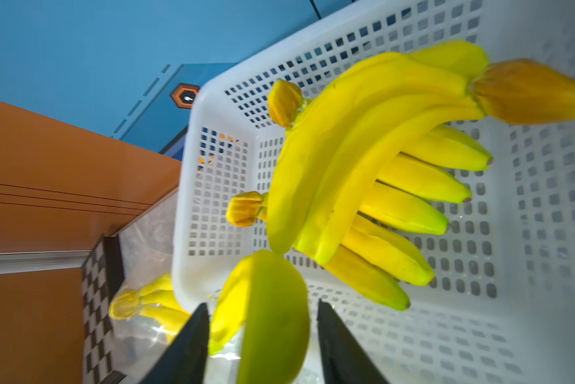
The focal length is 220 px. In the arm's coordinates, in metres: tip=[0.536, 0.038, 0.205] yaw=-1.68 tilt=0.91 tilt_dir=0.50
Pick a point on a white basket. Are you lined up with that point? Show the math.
White basket: pixel (222, 188)
Where the gripper would land if lowered straight down: (352, 281)
Error right in the picture: about -0.170 m
Error up in the picture: about 0.105 m
Picture right, in the arm's axes = (cos(yaw), sin(yaw)) = (cos(-1.68), sin(-1.68)) = (-0.109, -0.994)
Picture up, in the arm's axes = (-sin(yaw), cos(yaw)) = (0.994, -0.109)
Move = error right * picture right + error up * picture up = -0.170 * (-0.109, -0.994) + 0.105 * (0.994, -0.109) = (0.123, 0.158) m
New position = tip + move = (0.536, 0.038) + (0.123, 0.158) = (0.659, 0.196) m
Distance to move = sqrt(0.123^2 + 0.158^2) = 0.200 m
Lined up (within 0.02 m)? 0.200 >= 0.02, so no
